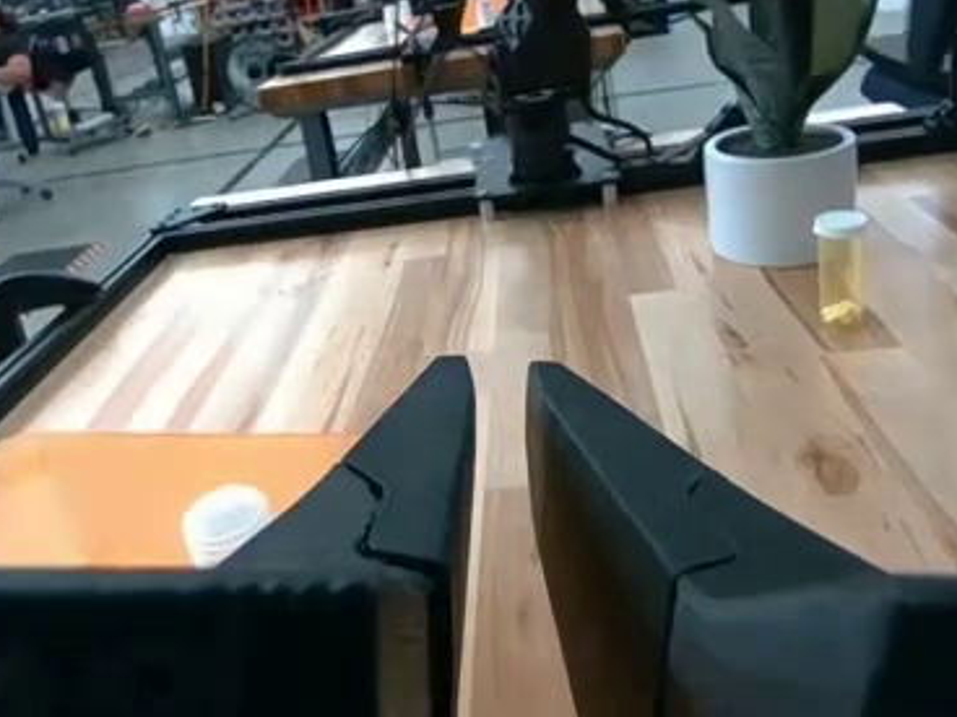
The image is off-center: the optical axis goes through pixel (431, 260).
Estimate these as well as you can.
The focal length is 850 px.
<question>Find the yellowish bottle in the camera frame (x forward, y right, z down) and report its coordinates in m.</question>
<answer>0.453, 0.223, -0.019</answer>
